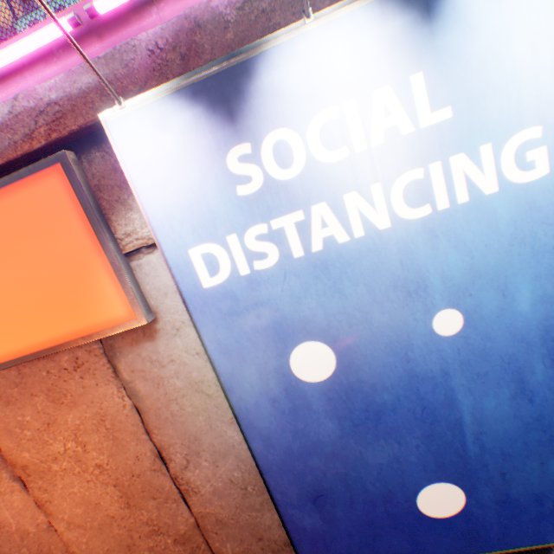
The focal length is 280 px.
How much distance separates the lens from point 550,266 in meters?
1.81

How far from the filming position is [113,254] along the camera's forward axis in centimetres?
256

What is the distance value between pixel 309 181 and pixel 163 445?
338 centimetres

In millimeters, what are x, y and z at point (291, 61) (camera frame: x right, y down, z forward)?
(84, -1263, 1626)

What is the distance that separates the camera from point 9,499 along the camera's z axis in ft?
12.1

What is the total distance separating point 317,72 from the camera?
163 centimetres

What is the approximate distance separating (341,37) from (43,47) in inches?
112

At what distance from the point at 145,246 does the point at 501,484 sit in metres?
3.70

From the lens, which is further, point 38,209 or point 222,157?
point 38,209

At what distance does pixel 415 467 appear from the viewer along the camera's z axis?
2287mm

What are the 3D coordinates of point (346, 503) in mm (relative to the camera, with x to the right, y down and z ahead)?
(613, 1992, 2438)

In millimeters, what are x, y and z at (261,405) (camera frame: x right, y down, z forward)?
(-123, 1041, 2244)

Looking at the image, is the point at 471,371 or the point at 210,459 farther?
the point at 210,459

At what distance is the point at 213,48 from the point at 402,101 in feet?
4.69

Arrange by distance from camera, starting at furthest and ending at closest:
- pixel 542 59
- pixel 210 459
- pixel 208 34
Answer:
pixel 210 459 → pixel 208 34 → pixel 542 59

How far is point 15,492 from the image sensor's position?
12.0 feet

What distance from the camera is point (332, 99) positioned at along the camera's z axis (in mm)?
1659

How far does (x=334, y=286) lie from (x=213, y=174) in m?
1.11

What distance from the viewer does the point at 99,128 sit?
2.37 m

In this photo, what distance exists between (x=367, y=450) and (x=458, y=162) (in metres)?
2.24

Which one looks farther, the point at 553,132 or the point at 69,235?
the point at 69,235

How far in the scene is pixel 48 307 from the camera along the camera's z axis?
9.04ft

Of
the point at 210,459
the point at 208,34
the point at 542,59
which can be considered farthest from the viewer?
the point at 210,459
